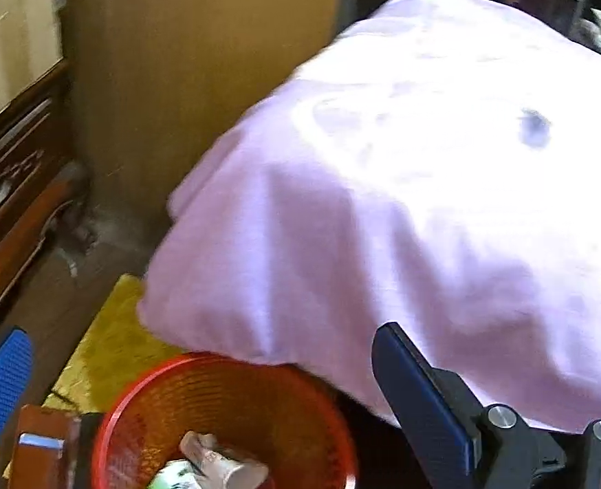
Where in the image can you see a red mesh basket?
(132, 436)

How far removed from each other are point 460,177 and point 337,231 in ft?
0.326

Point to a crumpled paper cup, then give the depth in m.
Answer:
[226, 468], 0.390 m

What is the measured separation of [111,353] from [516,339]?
1.573ft

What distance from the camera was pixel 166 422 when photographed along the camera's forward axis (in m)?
0.383

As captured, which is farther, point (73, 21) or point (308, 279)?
point (73, 21)

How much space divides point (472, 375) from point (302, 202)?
0.169 metres

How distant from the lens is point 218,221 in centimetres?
31.1

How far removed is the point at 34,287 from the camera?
0.708m

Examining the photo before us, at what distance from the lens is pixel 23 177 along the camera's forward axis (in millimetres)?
510

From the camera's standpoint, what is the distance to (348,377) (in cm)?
30.7

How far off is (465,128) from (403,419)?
0.953 feet

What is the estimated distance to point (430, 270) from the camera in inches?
10.39

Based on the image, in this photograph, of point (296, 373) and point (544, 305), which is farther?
point (296, 373)

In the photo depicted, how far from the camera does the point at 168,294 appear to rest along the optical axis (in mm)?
352

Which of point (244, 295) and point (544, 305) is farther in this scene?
point (244, 295)

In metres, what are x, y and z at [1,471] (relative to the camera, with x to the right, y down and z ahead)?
(-0.441, 0.381, 0.475)

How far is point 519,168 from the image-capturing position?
1.029 feet

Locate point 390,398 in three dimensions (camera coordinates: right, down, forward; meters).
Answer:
(0.026, 0.042, 0.109)
